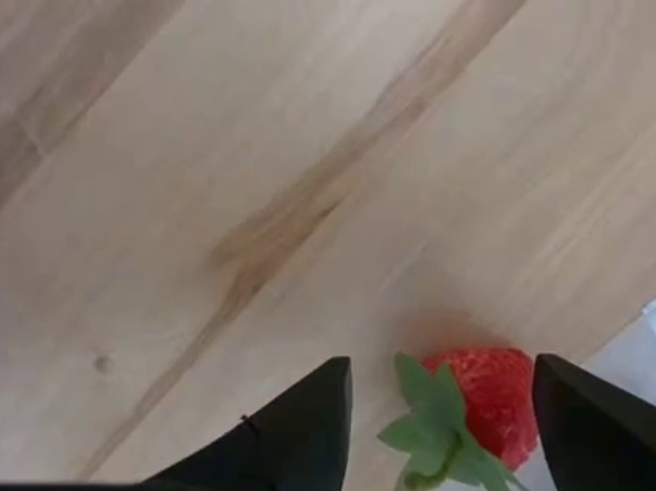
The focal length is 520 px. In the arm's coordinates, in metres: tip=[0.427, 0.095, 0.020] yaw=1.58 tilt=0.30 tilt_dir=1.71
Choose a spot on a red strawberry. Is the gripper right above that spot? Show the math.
Red strawberry: at (493, 404)
Going straight down, the gripper lands at: (403, 332)
Gap right in the image ~ 0.020 m
Gap up in the image ~ -0.017 m
Image right, in the arm's axes = (cos(yaw), sin(yaw)) = (cos(1.58), sin(1.58)) = (-0.009, 1.000)
Image up, in the arm's axes = (-sin(yaw), cos(yaw)) = (-1.000, -0.009)
Move = gap right * image right + gap up * image up = 0.020 * (-0.009, 1.000) + (-0.017) * (-1.000, -0.009) = (0.017, 0.020) m
Goal = tip + move = (0.427, 0.095) + (0.017, 0.020) = (0.444, 0.115) m
Distance to move = sqrt(0.017**2 + 0.020**2) = 0.026 m
Lined up (within 0.02 m)? 0.026 >= 0.02, so no
